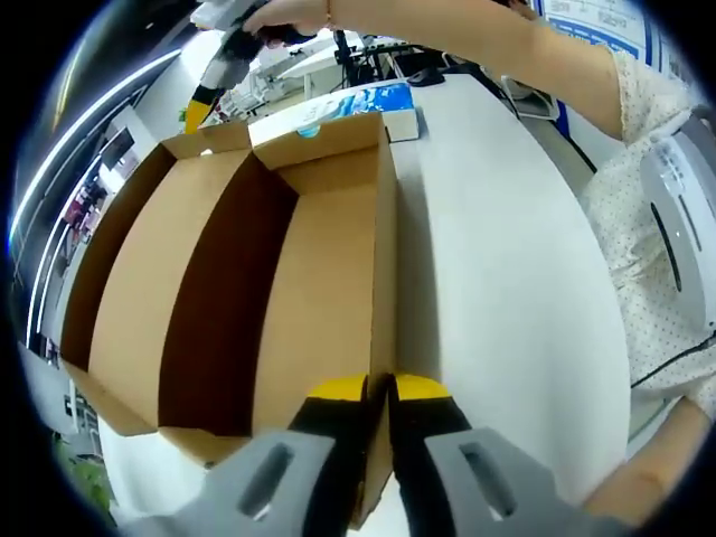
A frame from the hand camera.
the surface at (188, 366) depth value:
4.8 inches
depth of the surface at (395, 214):
8.2 inches
depth at the surface at (454, 93):
14.6 inches
straight-line distance the surface at (395, 214) to the surface at (427, 250):
1.7 inches
the surface at (344, 264) camera distance:
8.1 inches
Euclidean distance the surface at (188, 366) to the surface at (454, 93):
23.4 inches
front-most of the surface at (427, 250), the surface at (534, 139):
the surface at (427, 250)
